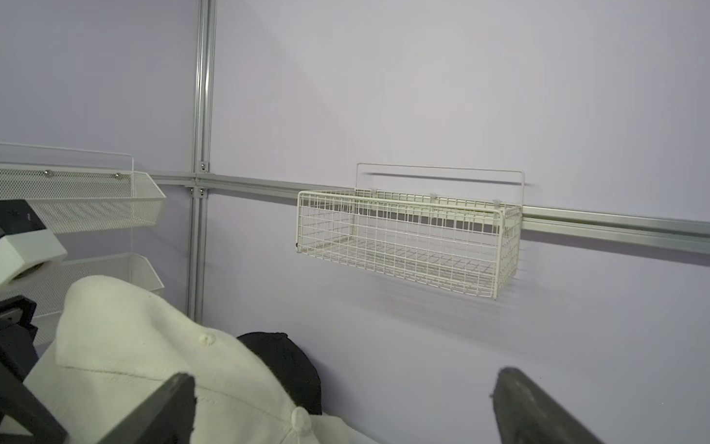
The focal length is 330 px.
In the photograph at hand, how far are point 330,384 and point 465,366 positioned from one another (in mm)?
277

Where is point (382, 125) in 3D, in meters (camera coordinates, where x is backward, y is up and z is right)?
(-0.561, 0.157, 0.047)

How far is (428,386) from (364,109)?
0.45 m

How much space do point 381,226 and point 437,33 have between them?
30.1 cm

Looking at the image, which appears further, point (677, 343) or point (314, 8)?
point (314, 8)

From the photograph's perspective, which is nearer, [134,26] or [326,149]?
[326,149]

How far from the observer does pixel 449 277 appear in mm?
532

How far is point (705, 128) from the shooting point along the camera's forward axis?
36.1 cm

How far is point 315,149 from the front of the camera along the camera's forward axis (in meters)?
0.64

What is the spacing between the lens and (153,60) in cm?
71.7

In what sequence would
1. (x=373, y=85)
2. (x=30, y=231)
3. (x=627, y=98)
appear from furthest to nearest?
1. (x=373, y=85)
2. (x=627, y=98)
3. (x=30, y=231)

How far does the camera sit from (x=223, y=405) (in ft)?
0.62

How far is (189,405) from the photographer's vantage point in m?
0.09

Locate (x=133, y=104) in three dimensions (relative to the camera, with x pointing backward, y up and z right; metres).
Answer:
(-0.693, 0.243, -0.492)

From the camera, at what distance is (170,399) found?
0.08m

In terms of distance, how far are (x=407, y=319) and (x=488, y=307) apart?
13.5 centimetres

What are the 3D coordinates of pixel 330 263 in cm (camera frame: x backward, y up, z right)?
(-65.2, -7.4, -4.9)

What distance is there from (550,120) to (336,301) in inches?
17.80

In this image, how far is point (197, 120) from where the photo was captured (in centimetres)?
81.0

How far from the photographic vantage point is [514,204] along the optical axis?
1.498ft

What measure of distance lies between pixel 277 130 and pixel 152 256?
0.43m

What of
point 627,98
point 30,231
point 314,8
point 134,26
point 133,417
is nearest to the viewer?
point 133,417

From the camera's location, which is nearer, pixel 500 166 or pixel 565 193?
pixel 565 193
